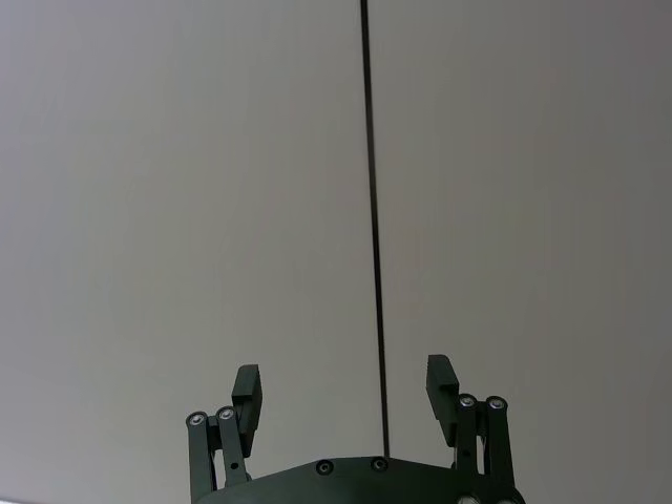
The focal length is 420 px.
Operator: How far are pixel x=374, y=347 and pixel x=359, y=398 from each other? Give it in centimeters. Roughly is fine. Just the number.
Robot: 5
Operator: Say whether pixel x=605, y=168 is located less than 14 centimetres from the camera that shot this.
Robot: no
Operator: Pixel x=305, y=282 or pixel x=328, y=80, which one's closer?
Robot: pixel x=328, y=80
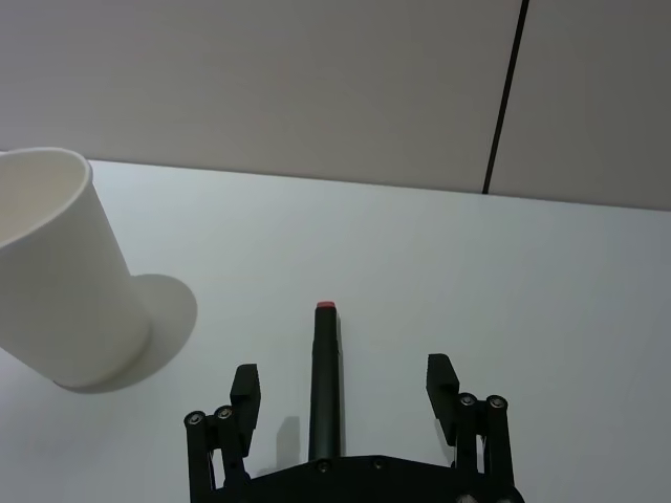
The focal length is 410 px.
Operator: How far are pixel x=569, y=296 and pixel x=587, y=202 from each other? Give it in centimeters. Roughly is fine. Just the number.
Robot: 11
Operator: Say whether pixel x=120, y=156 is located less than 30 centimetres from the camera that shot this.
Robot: no
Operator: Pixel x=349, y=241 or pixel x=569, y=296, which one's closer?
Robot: pixel x=569, y=296
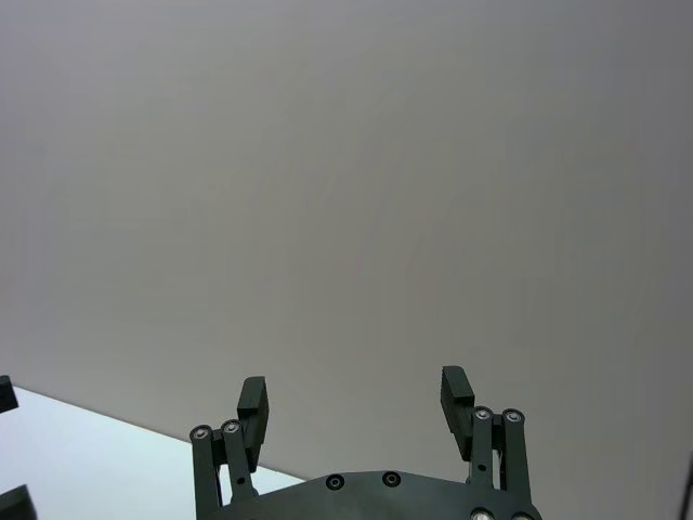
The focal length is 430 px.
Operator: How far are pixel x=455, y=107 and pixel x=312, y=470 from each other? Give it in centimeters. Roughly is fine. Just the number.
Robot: 35
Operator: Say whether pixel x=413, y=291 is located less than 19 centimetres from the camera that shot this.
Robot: no
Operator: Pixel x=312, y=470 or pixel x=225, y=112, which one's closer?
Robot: pixel x=225, y=112
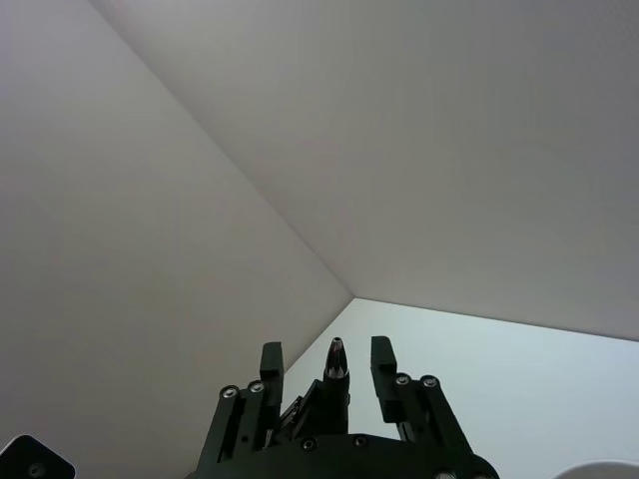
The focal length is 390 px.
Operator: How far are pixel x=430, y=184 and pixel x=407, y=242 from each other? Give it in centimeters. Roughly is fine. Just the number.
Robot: 15
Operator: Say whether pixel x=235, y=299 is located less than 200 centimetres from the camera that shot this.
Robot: yes
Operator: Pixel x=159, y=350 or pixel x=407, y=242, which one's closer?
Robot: pixel x=407, y=242
